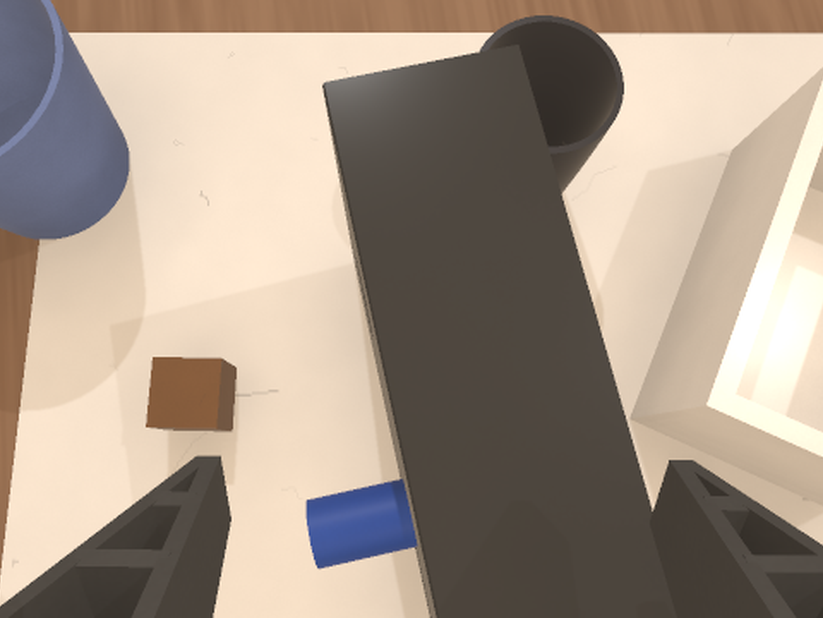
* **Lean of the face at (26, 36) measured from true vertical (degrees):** 6
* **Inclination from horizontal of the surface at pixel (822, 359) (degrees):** 0
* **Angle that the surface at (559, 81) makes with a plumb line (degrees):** 1
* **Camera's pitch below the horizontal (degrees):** 77
